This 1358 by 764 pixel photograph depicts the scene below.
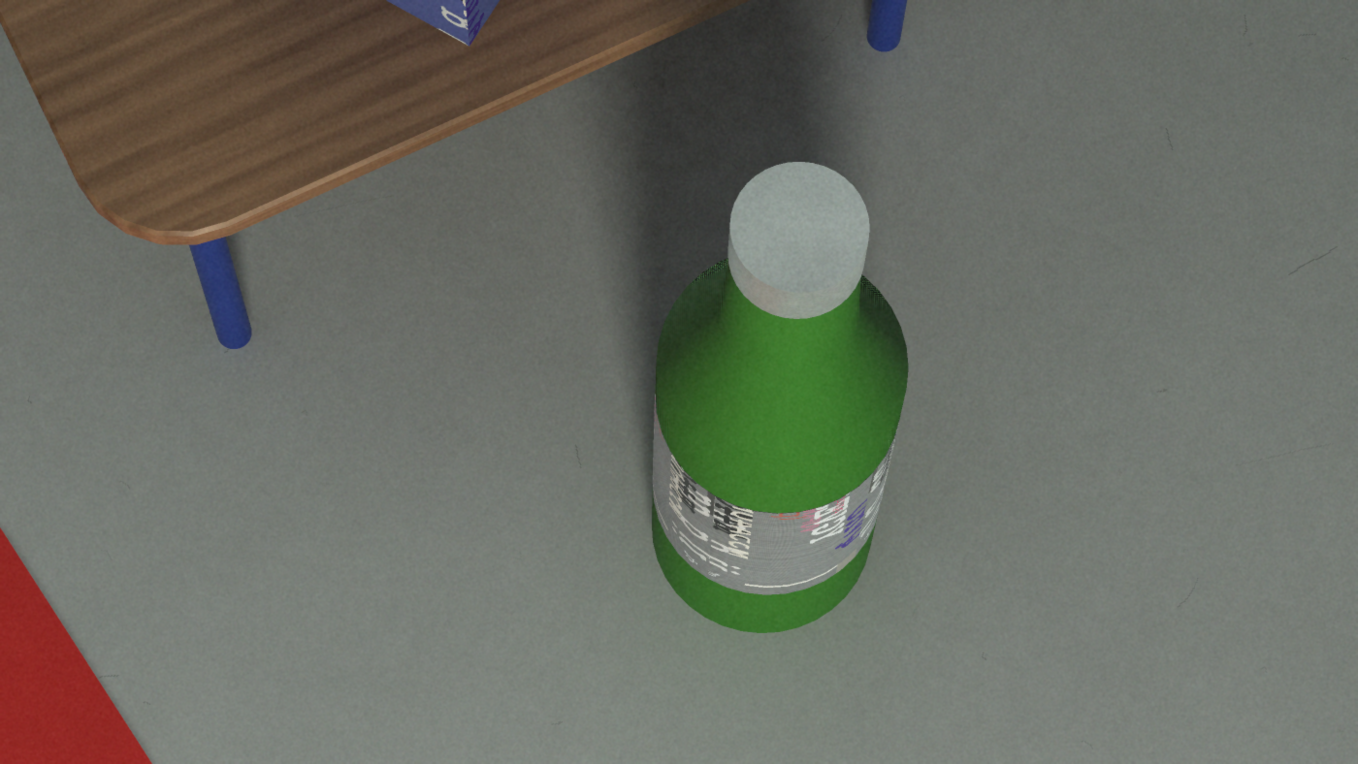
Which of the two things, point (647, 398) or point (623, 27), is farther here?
point (647, 398)

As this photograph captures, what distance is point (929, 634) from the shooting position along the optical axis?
102.7 cm

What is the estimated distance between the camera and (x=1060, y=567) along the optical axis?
1.033 meters

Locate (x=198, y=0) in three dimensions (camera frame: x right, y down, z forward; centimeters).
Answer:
(-11.9, -9.5, 94.5)

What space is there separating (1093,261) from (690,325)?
21.0cm

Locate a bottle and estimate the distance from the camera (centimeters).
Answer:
(776, 409), 87.2 centimeters

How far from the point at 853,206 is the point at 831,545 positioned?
0.161 metres

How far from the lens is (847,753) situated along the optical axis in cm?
101.6

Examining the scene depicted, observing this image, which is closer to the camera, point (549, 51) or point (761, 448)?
point (761, 448)

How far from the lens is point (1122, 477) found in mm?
1041

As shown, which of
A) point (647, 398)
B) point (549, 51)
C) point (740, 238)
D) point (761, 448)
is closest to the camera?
point (740, 238)

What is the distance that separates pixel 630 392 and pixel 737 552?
104 mm

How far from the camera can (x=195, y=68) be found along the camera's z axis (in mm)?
940

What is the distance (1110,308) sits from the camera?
1.057m

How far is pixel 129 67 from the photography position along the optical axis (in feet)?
3.083

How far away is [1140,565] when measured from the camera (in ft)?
3.391

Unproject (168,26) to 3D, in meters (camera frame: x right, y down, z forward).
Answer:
(-0.126, -0.088, 0.943)

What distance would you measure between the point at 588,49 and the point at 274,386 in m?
0.160
